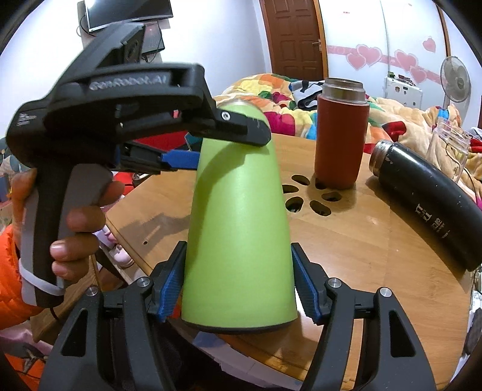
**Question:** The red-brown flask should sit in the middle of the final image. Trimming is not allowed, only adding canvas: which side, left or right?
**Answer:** Right

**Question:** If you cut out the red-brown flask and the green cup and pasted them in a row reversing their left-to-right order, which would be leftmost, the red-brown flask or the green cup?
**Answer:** The red-brown flask

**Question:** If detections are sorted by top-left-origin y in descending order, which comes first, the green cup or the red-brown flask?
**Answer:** The green cup

